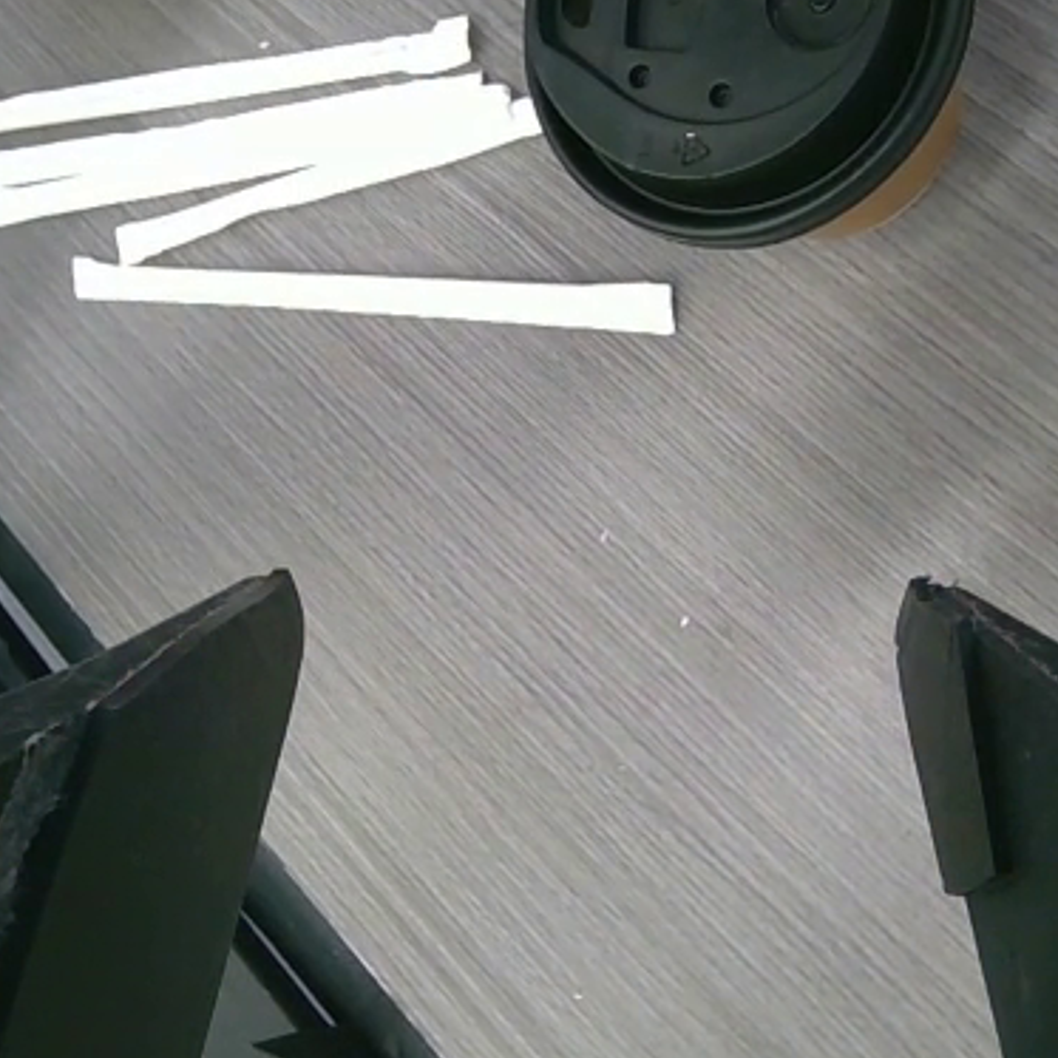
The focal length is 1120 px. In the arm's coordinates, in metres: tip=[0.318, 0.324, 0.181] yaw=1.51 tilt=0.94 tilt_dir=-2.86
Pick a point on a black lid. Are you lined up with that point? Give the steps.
Black lid: at (750, 1)
Spot straight below the gripper: (861, 541)
Gap right in the picture ≈ 0.002 m
Gap up in the picture ≈ 0.102 m
Picture right, in the arm's axes = (cos(yaw), sin(yaw)) = (cos(1.51), sin(1.51)) = (0.061, 0.998)
Picture up, in the arm's axes = (-sin(yaw), cos(yaw)) = (-0.998, 0.061)
Move = gap right × picture right + gap up × picture up = 0.002 × (0.061, 0.998) + 0.102 × (-0.998, 0.061) = (-0.102, 0.008) m
New position = tip + move = (0.318, 0.324) + (-0.102, 0.008) = (0.216, 0.332) m
Distance to move = √((-0.102)² + 0.008²) = 0.102 m
Lined up (within 0.02 m)? 0.102 ≥ 0.02, so no
